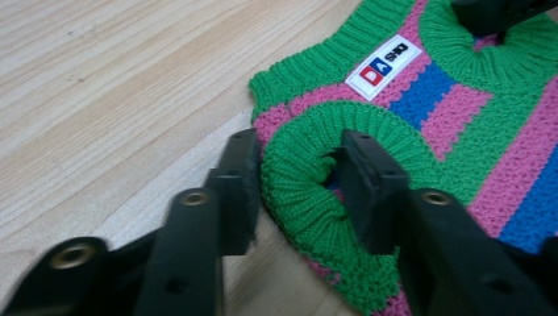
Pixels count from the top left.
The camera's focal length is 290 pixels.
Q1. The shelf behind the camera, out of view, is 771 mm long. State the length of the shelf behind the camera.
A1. 771 mm

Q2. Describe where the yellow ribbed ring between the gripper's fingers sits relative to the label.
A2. It's green, not yellow, and sits below the label.

Q3. Is it pixel (61, 112) or pixel (504, 175) that's farther from the camera?
A3. pixel (61, 112)

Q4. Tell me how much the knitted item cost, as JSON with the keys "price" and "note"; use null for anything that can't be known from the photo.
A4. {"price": null, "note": "The photo doesn't show what the knitted item cost."}

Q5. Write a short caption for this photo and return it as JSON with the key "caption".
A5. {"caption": "Black gripper fingers around the green ribbed edge of a striped knitted item on a light wood-grain surface"}

Q6. depth of the green ribbed cuff at (296, 174)
No need to be exact. Say it as you would aloud.
A6. nine centimetres

